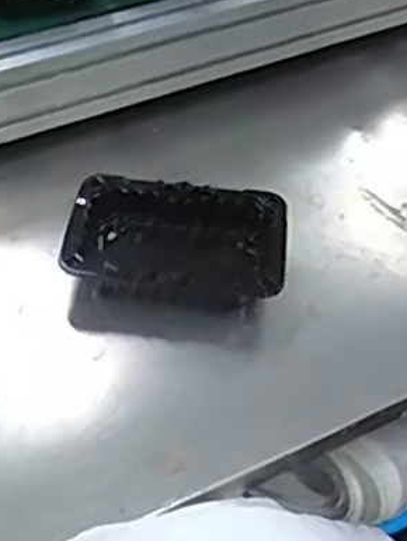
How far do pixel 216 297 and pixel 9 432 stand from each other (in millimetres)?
209

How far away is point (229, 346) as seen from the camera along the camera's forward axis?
68.0 centimetres

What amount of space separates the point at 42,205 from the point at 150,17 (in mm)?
217

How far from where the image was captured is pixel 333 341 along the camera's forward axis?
0.70 meters

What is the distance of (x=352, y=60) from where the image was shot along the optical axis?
995 millimetres

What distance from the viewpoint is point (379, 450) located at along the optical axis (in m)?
0.84

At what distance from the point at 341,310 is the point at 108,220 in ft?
0.76

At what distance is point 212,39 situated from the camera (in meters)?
0.87

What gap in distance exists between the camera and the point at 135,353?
2.179 feet

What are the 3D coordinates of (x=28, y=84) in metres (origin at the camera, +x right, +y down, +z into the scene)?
(-0.164, -0.174, 0.752)

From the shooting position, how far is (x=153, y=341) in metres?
0.67

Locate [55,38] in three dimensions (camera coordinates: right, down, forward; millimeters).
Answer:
(-144, -225, 784)

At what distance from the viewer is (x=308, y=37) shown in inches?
36.94

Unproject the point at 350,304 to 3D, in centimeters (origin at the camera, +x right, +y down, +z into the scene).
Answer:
(12.8, 3.1, 73.4)

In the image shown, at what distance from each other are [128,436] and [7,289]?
18.1cm

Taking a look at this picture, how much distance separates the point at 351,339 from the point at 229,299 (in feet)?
0.36

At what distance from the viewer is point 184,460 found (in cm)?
61.1

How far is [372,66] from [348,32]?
55mm
